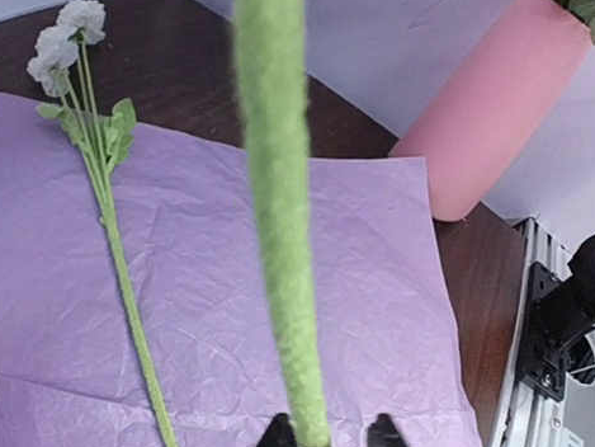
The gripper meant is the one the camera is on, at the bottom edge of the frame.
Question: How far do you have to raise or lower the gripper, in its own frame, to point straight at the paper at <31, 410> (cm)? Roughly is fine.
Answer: down 10

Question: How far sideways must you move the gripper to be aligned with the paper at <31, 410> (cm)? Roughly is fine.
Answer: left 17

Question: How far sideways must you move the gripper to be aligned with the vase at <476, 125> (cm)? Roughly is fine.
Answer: right 15

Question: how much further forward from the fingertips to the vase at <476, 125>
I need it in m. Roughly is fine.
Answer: 0.35

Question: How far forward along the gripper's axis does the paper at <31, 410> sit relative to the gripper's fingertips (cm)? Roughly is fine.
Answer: 6

